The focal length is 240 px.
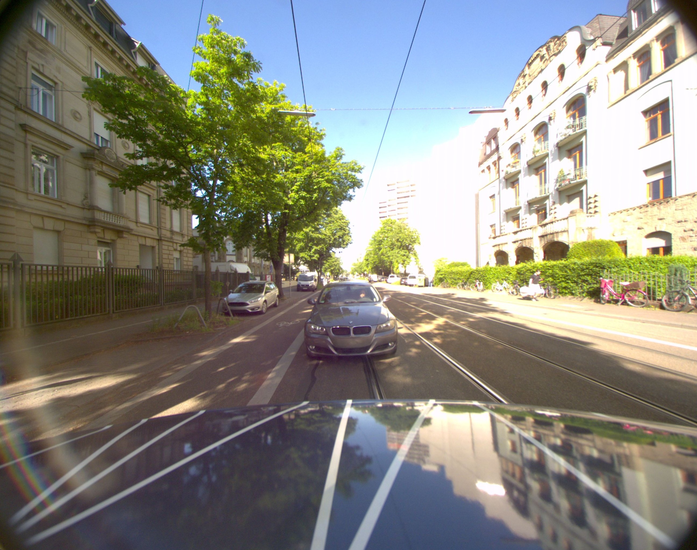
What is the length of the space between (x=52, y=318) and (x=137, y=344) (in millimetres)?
3955

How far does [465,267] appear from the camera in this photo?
2634 centimetres

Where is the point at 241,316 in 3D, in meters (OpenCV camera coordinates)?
(-4.93, 1.76, 11.17)

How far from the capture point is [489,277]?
19330 mm

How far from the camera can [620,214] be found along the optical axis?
1535cm

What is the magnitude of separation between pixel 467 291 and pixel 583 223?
29.2 ft

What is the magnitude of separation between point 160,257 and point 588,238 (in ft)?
101

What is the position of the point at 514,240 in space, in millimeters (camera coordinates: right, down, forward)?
(14903, -3371, 22164)

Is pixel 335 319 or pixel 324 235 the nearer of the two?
pixel 335 319

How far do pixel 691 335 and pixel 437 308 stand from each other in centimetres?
718

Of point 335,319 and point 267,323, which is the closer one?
point 335,319

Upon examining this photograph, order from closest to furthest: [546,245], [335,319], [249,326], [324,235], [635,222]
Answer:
1. [335,319]
2. [249,326]
3. [635,222]
4. [546,245]
5. [324,235]

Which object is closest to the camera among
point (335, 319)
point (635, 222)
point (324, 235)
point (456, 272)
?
point (335, 319)

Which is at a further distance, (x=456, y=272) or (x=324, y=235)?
(x=324, y=235)

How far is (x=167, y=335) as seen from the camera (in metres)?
6.91

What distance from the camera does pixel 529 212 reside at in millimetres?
22224

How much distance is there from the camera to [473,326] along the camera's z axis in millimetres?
7785

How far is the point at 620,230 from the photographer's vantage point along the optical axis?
15428mm

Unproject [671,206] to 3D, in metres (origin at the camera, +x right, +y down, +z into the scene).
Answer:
(17.05, -3.79, 12.98)

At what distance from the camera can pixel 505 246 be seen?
23.3 metres

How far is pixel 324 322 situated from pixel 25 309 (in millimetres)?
8909

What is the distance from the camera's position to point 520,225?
24.1 meters

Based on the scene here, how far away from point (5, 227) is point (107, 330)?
8254 mm
